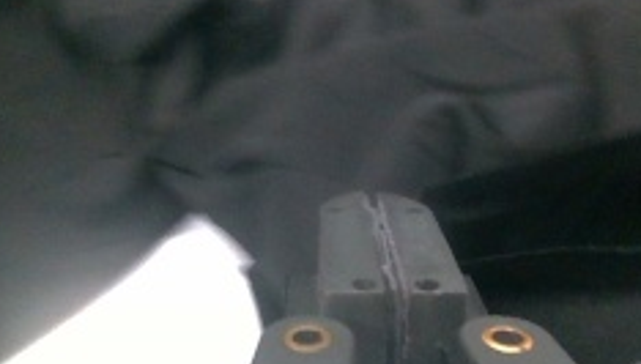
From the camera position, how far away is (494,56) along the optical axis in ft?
0.589

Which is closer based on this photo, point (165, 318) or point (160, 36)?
point (165, 318)

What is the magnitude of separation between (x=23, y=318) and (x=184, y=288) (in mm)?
40

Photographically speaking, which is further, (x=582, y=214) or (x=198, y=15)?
(x=198, y=15)

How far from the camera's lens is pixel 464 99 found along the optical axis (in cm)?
16.9

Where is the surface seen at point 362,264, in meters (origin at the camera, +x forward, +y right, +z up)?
(0.083, 0.006, -0.012)

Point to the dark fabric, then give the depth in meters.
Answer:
(584, 53), 0.176 meters

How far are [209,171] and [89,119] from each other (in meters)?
0.051

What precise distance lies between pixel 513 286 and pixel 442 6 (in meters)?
0.109

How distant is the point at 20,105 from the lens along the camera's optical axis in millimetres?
197

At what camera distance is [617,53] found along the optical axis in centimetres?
17.5

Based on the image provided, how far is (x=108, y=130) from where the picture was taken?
181mm

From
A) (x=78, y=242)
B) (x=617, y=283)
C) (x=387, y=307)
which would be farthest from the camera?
(x=78, y=242)

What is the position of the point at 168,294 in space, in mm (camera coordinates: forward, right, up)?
(145, -37, -28)

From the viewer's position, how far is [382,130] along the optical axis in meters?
0.164

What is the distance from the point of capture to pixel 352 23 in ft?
0.648

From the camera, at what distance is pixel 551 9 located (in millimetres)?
193
